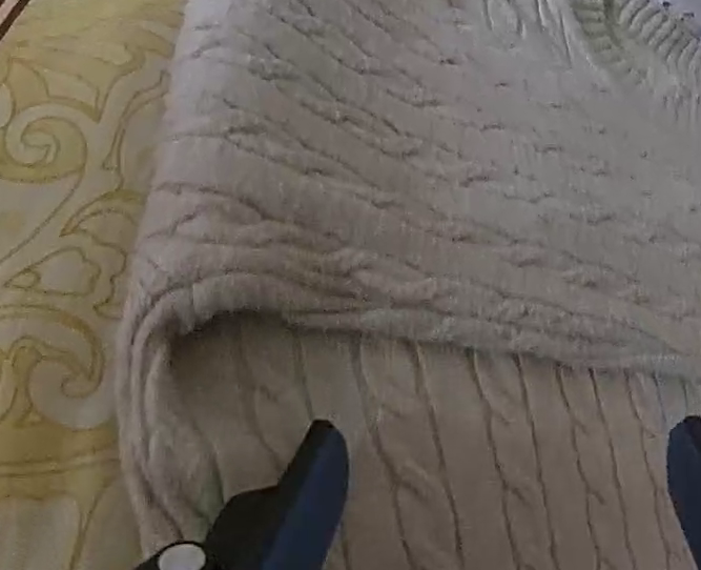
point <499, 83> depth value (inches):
8.2
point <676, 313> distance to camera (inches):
7.8
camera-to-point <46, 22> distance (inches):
6.1
